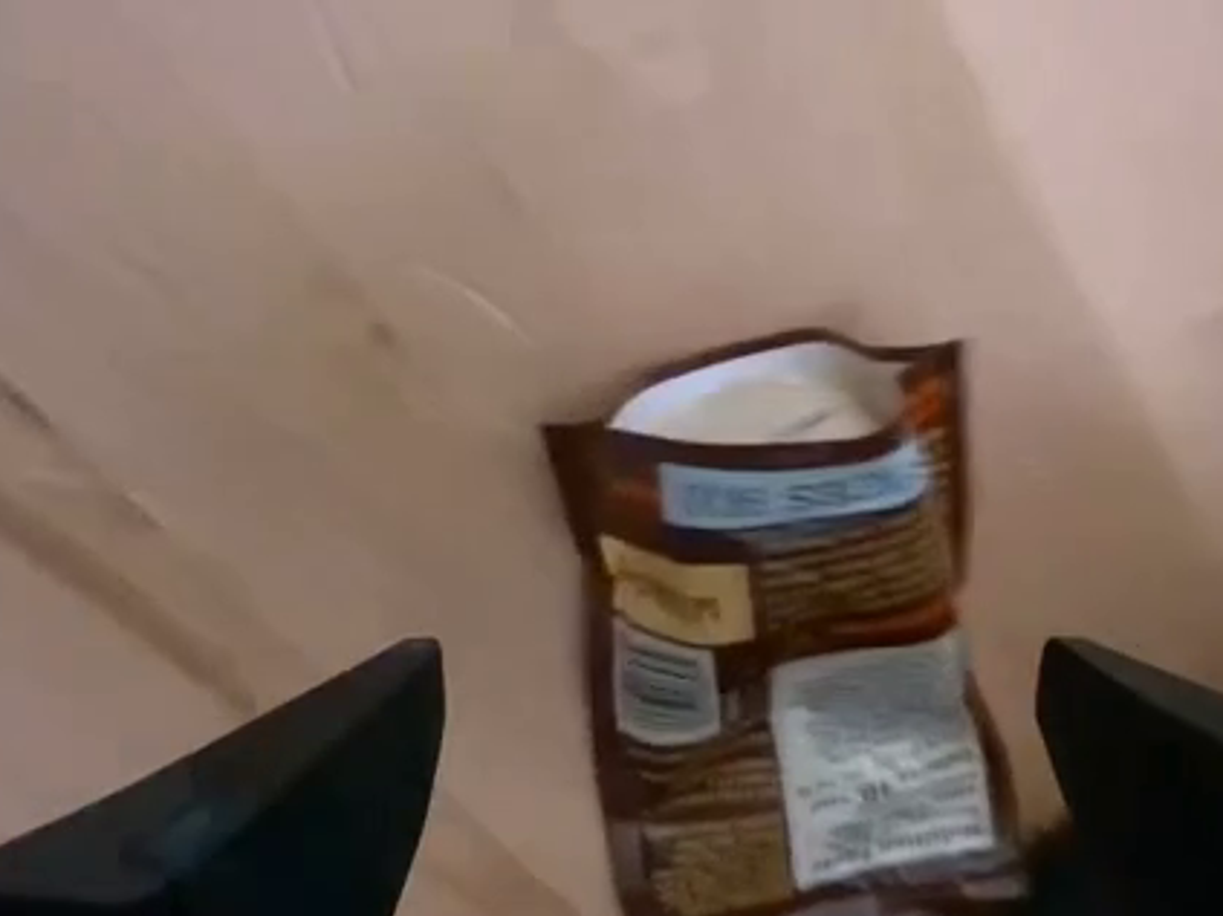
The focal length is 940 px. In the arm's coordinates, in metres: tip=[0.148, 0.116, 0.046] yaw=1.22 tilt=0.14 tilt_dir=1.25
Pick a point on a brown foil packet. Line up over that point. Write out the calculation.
Brown foil packet: pixel (767, 495)
Where the gripper would land: (709, 550)
Gap right in the picture ~ 0.009 m
Gap up in the picture ~ 0.008 m
Picture right, in the arm's axes = (cos(yaw), sin(yaw)) = (cos(1.22), sin(1.22)) = (0.344, 0.939)
Picture up, in the arm's axes = (-sin(yaw), cos(yaw)) = (-0.939, 0.344)
Move = gap right * picture right + gap up * picture up = 0.009 * (0.344, 0.939) + 0.008 * (-0.939, 0.344) = (-0.004, 0.011) m
Goal = tip + move = (0.148, 0.116) + (-0.004, 0.011) = (0.144, 0.127) m
Distance to move = sqrt((-0.004)**2 + 0.011**2) = 0.012 m
Lined up already (within 0.02 m)? 0.012 < 0.02, so yes
